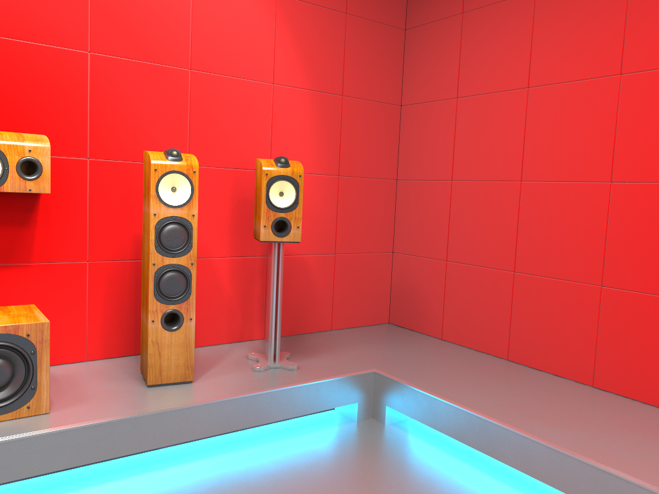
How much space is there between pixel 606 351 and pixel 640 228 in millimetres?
607

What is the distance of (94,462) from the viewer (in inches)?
83.7

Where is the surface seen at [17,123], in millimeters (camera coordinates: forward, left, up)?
(2555, 1399, 555)

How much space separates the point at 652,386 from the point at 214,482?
6.41 ft

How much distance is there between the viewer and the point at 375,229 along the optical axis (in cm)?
385

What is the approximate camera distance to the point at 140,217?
292 cm

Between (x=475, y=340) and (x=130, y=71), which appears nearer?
(x=130, y=71)

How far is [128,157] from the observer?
2854 millimetres

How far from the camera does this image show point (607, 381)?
2.74 metres

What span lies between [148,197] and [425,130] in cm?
193

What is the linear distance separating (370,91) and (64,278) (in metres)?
2.15

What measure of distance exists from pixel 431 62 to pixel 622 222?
161 cm

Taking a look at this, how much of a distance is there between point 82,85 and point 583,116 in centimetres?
242

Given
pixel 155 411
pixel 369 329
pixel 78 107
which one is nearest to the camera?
pixel 155 411

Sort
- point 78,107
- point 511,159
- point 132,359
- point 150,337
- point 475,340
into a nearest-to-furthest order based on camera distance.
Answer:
point 150,337, point 78,107, point 132,359, point 511,159, point 475,340

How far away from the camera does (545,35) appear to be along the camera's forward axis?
297 centimetres

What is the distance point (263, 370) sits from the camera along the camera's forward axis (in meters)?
2.81

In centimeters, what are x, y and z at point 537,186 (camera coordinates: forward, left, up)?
(303, -110, 32)

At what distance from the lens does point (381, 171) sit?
12.6ft

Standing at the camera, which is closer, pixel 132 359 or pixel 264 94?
pixel 132 359

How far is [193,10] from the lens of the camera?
2969mm

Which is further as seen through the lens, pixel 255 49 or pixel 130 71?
pixel 255 49

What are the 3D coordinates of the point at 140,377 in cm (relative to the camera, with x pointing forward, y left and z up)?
(263, 87, -60)
